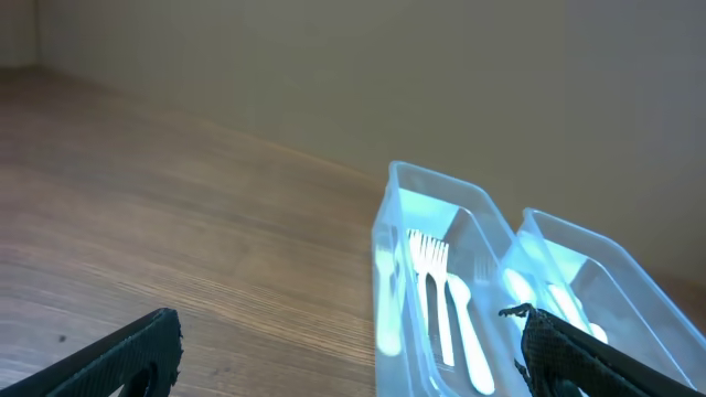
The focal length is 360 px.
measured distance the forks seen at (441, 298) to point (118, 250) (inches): 12.7
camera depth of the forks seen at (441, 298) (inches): 15.5
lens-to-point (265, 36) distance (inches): 21.8
